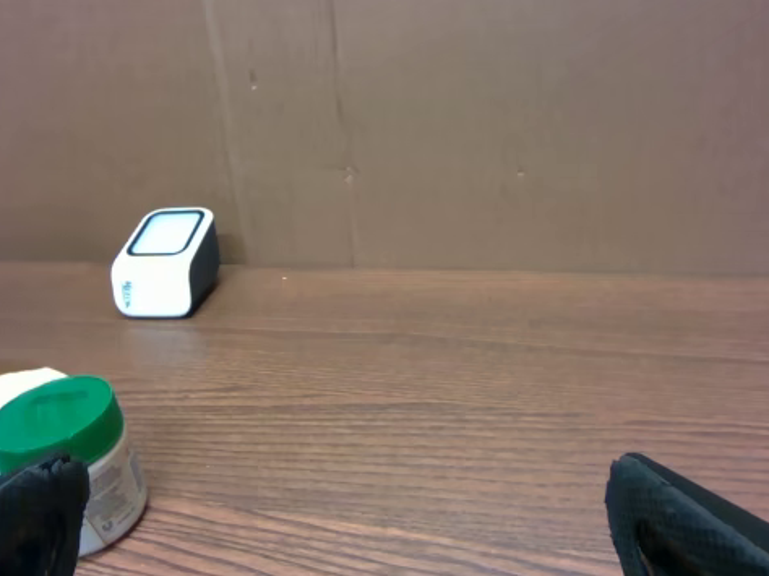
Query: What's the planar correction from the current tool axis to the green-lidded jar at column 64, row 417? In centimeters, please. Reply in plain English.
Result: Shift 16.1 centimetres left and 11.4 centimetres down.
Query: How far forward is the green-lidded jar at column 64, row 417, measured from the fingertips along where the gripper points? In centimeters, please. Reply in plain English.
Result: About 15.7 centimetres, forward only.
